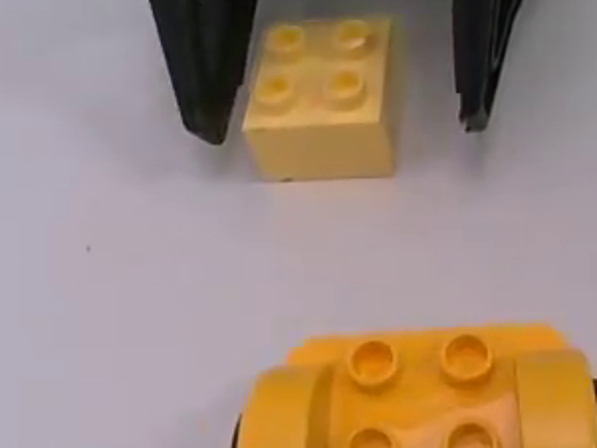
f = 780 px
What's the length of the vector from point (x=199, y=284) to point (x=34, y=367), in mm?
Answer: Roughly 41 mm.
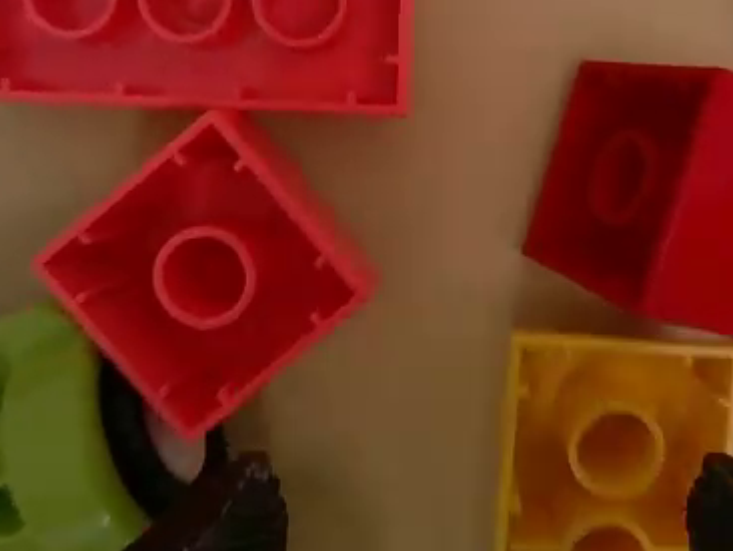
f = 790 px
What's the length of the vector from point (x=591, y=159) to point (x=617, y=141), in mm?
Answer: Roughly 6 mm.
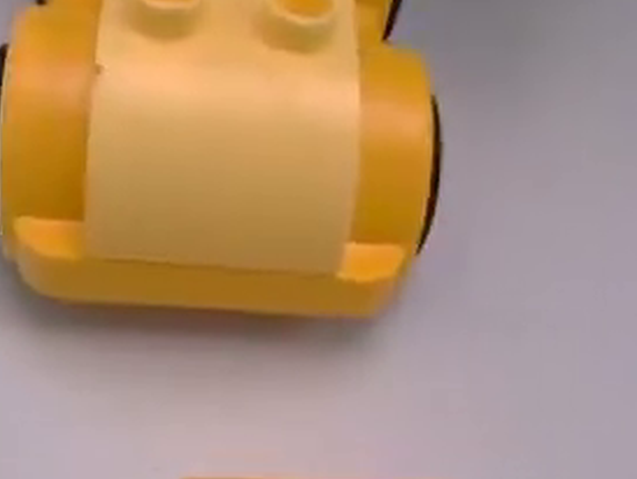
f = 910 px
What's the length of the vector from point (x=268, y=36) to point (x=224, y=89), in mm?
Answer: Roughly 9 mm.
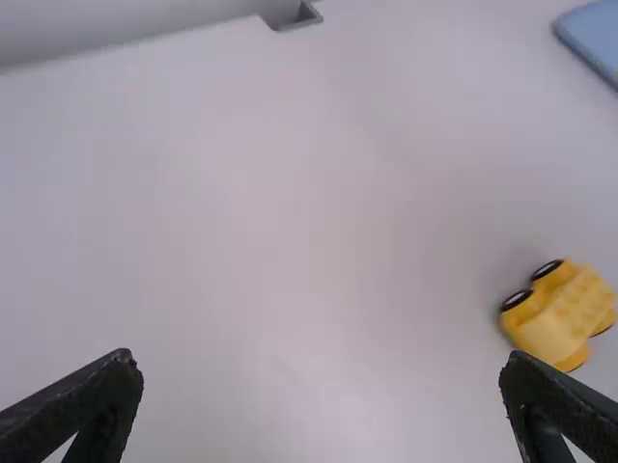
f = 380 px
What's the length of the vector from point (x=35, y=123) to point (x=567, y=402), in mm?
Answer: Roughly 331 mm.
